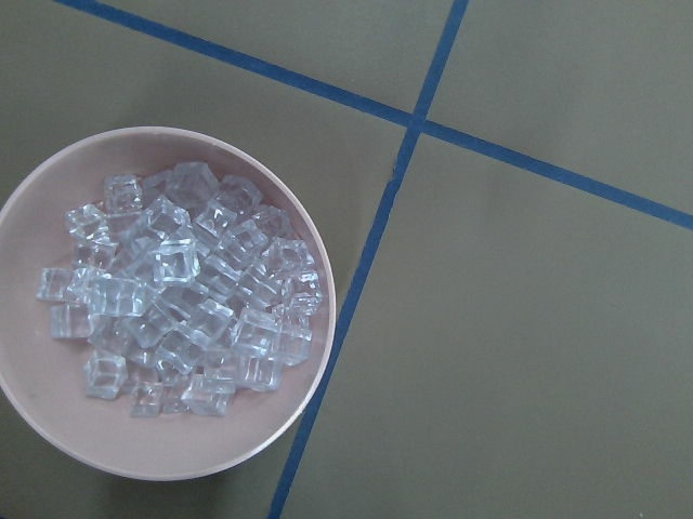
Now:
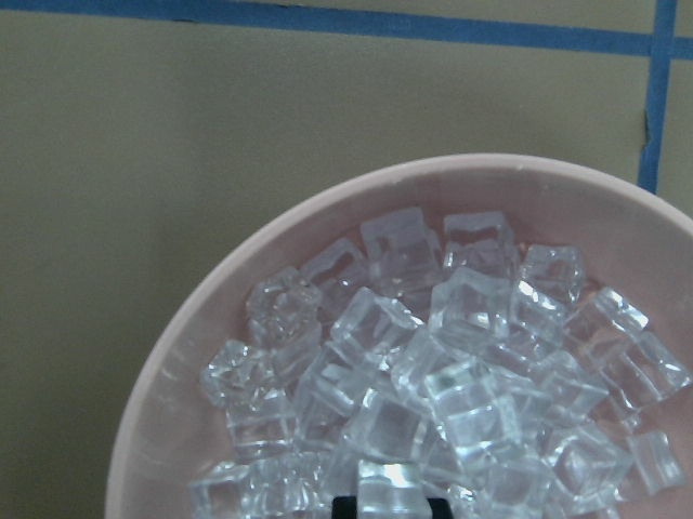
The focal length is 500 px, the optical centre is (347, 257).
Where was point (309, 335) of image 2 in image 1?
[132, 214]
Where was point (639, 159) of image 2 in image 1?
[384, 187]
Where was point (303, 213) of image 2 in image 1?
[110, 134]
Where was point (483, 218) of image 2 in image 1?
[239, 179]
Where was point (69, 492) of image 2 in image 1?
out of view
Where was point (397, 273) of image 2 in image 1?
[187, 194]
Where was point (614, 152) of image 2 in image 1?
[369, 179]
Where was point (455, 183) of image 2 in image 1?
[198, 146]
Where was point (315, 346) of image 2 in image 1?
[134, 221]
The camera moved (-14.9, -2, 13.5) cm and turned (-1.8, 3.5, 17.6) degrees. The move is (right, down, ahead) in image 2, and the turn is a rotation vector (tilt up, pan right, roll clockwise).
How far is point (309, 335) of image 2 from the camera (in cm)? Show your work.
In image 1: (132, 214)
Lens distortion: small
Without the rotation = (132, 214) rotated by (1.8, -3.5, -17.6) degrees = (89, 271)
Shift in x = 89 - 309 = -220 px
Pixels from centre = 89 - 347 = -258 px
Depth = (focal length * move right - pixels from centre * move ahead) / shift = (500 * (-14.9) - (-258) * 13.5) / (-220) = (-7450 - (-3483)) / (-220) = -3967 / (-220) = 18.0 cm
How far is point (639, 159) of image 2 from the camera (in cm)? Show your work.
In image 1: (384, 187)
Lens distortion: small
Without the rotation = (384, 187) rotated by (1.8, -3.5, -17.6) degrees = (329, 168)
Shift in x = 329 - 639 = -310 px
Pixels from centre = 329 - 347 = -18 px
Depth = (focal length * move right - pixels from centre * move ahead) / shift = (500 * (-14.9) - (-18) * 13.5) / (-310) = (-7450 - (-243)) / (-310) = -7207 / (-310) = 23.2 cm
